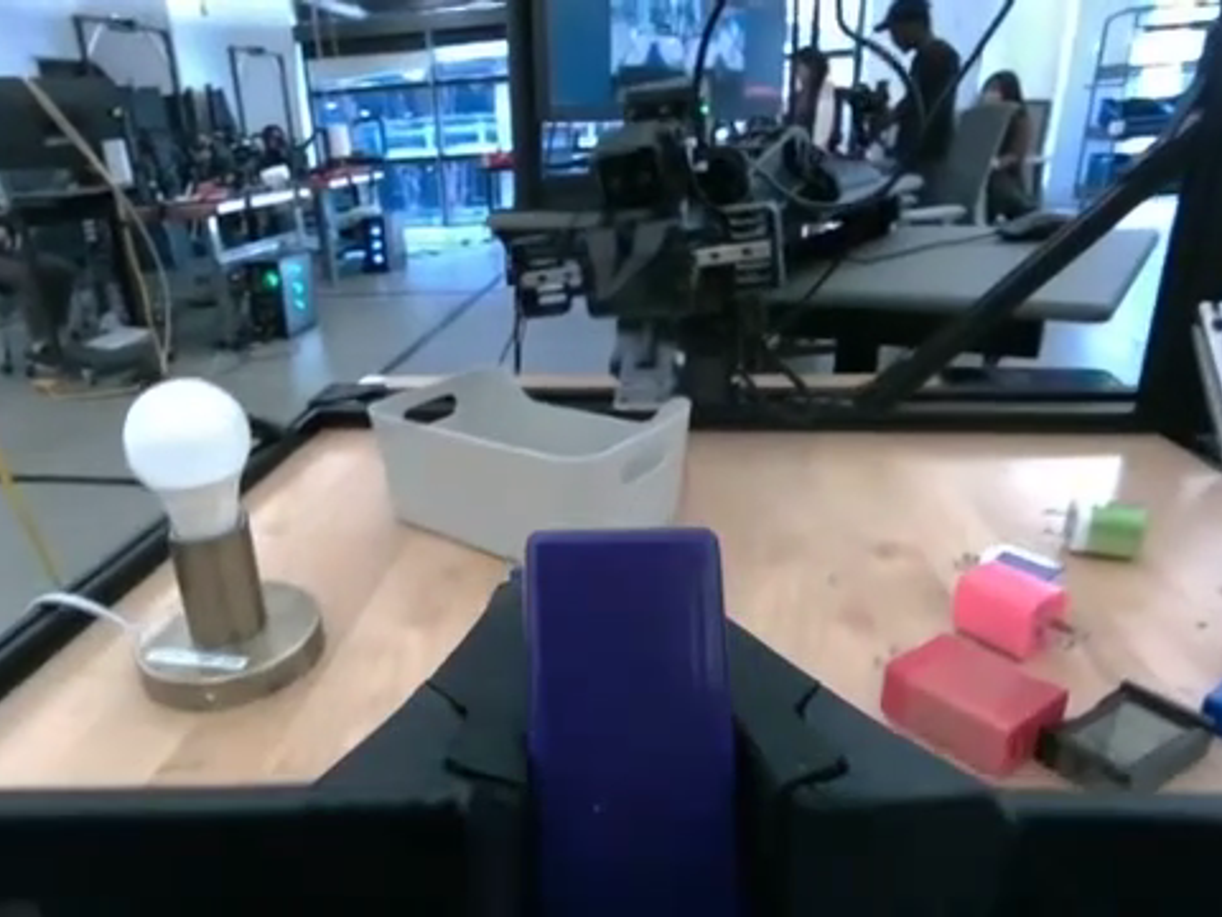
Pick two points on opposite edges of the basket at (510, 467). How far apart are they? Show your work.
Real size ~ 20.7 cm
Edges: (380, 446), (679, 491)
Size in the image = sqrt((679 - 380)**2 + (491 - 446)**2) = 302 px
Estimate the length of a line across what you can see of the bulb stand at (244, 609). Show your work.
Real size ~ 8.7 cm
Edges: (142, 644), (301, 591)
Size in the image = sqrt((301 - 142)**2 + (644 - 591)**2) = 168 px
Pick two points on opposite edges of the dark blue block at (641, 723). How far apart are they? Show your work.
Real size ~ 1.7 cm
Edges: (531, 727), (732, 721)
Size in the image = sqrt((732 - 531)**2 + (727 - 721)**2) = 201 px
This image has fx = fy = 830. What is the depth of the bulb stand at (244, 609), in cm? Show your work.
Depth = focal length * real size / size in the image = 830 * 8.7 / 168 = 43.0 cm
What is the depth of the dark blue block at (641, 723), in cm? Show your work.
Depth = focal length * real size / size in the image = 830 * 1.7 / 201 = 7.0 cm
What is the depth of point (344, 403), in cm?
82.3
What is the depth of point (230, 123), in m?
4.607
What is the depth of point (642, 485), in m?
0.522
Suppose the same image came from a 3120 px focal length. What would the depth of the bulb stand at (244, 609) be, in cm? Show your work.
Depth = focal length * real size / size in the image = 3120 * 8.7 / 168 = 161.6 cm
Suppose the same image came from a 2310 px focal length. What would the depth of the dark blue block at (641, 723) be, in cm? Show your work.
Depth = focal length * real size / size in the image = 2310 * 1.7 / 201 = 19.5 cm
